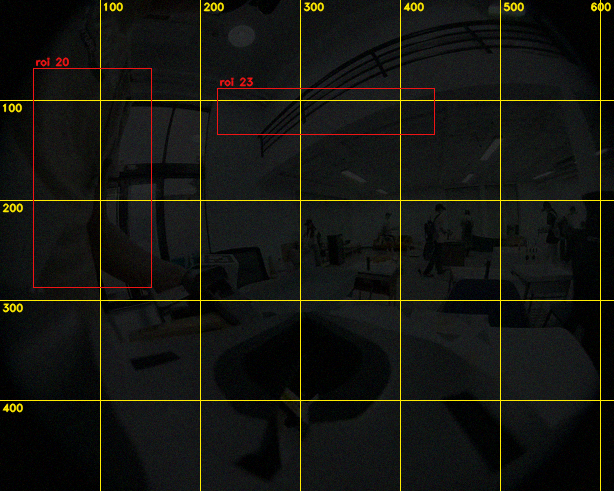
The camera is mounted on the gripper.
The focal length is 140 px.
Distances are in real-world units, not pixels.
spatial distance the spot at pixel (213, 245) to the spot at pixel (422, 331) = 3.33 meters
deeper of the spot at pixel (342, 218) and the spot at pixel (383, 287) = The spot at pixel (342, 218)
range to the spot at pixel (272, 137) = 2.85 meters
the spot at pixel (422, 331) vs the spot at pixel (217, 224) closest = The spot at pixel (422, 331)
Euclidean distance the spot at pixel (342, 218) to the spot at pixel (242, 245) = 4.02 meters
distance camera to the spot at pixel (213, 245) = 2.72 meters
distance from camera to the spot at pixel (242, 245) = 3.11 meters
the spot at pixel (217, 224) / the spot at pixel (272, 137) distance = 2.32 meters
